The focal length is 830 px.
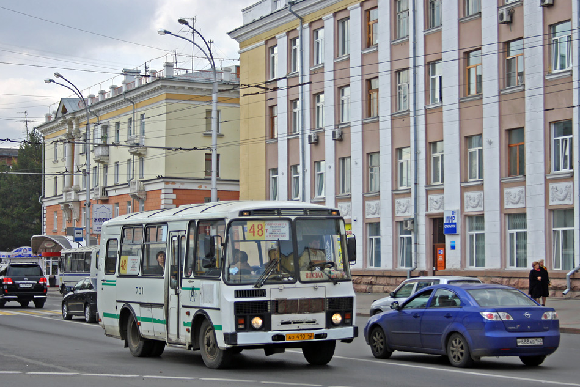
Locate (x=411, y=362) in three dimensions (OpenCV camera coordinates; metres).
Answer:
(2.05, 2.86, 14.13)

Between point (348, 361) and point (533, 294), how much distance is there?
37.3ft

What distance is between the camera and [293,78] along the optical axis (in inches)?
1652

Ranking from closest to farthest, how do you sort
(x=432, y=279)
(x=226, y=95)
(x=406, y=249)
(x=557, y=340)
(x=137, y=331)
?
(x=557, y=340)
(x=137, y=331)
(x=432, y=279)
(x=406, y=249)
(x=226, y=95)

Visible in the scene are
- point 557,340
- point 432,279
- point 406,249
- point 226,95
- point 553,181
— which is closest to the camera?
point 557,340

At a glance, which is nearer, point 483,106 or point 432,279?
point 432,279

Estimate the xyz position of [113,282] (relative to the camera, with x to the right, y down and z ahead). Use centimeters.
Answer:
(-344, 174, 1621)

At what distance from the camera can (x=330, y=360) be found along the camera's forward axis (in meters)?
13.8

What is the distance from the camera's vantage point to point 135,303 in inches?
603

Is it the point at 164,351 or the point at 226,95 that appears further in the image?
the point at 226,95

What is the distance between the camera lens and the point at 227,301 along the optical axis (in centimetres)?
1230

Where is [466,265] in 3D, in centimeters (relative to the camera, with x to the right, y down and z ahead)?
(681, 278, 3212)

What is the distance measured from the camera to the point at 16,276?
113 feet

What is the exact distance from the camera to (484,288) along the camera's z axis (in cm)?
1326

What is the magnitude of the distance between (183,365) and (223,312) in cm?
201

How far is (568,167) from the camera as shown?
2823cm

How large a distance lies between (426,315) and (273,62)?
104 ft

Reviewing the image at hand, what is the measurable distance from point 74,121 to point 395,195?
41380mm

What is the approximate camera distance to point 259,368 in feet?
43.3

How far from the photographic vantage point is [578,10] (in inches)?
1086

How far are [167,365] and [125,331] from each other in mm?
2275

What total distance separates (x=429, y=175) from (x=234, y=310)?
2303 centimetres

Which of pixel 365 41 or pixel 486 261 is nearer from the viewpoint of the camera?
pixel 486 261
